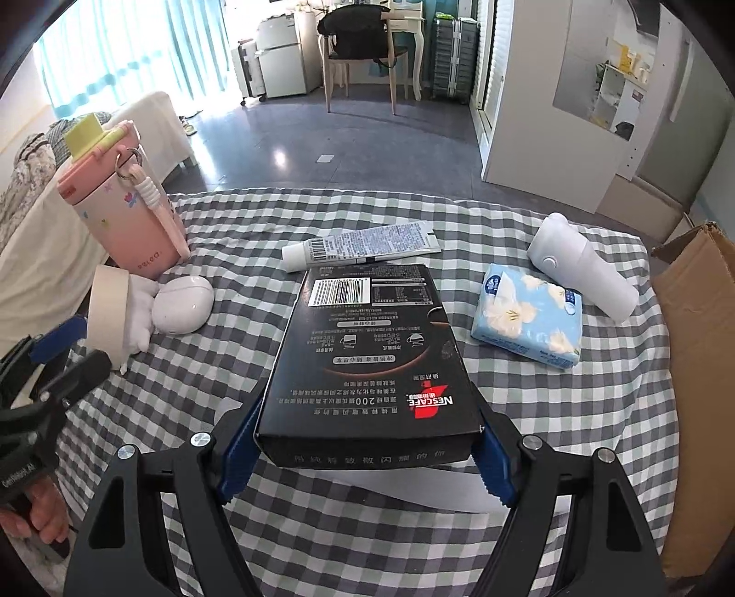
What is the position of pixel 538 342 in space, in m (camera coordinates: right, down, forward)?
(0.101, 0.020, 0.145)

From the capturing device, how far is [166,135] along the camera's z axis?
1.04 m

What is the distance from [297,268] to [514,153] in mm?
1149

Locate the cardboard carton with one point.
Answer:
(698,368)

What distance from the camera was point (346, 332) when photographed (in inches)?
4.74

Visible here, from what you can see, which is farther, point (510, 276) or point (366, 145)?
point (366, 145)

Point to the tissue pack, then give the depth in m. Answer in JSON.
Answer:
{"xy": [528, 317], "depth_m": 0.152}

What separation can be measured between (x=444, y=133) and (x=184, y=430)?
5.587 feet

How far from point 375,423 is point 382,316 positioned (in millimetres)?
56

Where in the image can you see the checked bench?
(450, 547)

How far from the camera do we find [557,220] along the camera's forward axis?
173mm

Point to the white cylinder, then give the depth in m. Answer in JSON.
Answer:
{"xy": [581, 271], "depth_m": 0.159}

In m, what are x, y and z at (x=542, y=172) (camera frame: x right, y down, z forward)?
(0.751, -0.582, 0.946)

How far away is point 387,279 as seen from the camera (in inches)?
6.07

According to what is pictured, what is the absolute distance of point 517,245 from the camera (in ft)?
0.67

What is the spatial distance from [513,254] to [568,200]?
1.24 m

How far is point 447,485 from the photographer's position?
0.12 m

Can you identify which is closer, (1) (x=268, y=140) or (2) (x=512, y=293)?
(2) (x=512, y=293)

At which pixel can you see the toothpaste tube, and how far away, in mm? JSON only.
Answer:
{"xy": [361, 250], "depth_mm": 202}

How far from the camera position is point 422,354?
109mm

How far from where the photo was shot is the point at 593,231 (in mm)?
200

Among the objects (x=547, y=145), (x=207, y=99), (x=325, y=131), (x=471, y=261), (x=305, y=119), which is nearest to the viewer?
(x=471, y=261)
